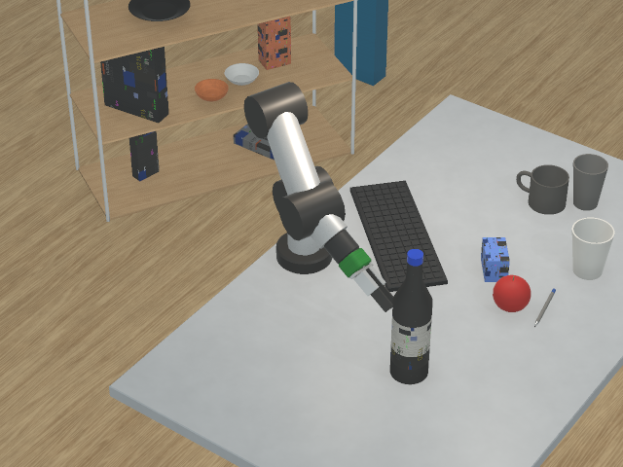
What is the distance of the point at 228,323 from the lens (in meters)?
3.229

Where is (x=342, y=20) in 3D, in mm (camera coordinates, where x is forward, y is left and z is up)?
(5488, -107, 741)

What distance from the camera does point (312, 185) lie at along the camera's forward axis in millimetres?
3144

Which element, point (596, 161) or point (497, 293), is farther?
point (596, 161)

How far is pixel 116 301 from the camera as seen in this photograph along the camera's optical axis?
4670 millimetres

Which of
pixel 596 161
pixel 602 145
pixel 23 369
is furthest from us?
pixel 602 145

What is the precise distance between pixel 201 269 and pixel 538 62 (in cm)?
163.5

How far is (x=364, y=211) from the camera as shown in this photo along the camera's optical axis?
3492mm

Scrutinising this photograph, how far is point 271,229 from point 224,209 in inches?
7.10

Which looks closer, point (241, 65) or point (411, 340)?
point (411, 340)

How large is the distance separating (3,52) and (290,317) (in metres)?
2.847

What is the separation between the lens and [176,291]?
4705mm

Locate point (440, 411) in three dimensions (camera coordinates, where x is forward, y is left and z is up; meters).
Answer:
(3.034, -0.248, -0.342)

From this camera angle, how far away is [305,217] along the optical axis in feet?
10.162

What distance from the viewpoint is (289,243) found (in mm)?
3350

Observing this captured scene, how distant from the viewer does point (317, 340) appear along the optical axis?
3.190 metres

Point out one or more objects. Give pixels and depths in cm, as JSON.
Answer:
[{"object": "keyboard", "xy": [395, 233], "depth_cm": 343.3}]

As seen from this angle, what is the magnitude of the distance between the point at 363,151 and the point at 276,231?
0.511m
